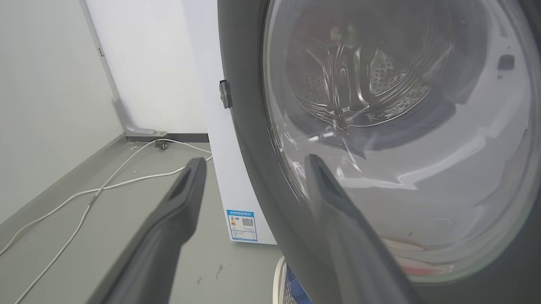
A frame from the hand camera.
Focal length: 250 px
I want to know how far the wall at (9, 97) is from the camera. Tell me briefly.

Roughly 27.6 inches from the viewpoint.

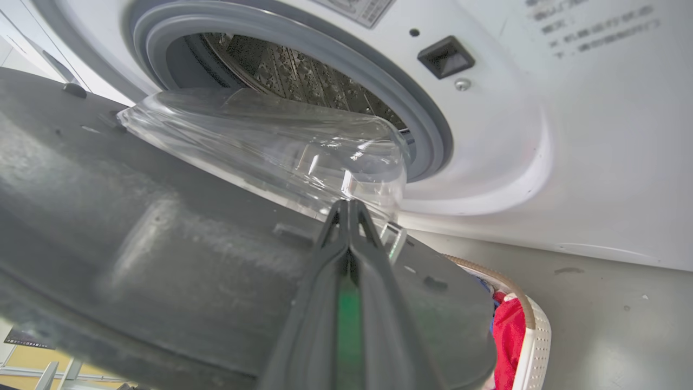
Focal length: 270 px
I want to know how far the spot at pixel (518, 272) is from the camera. Tell me briefly.

Roughly 19.8 inches from the viewpoint.

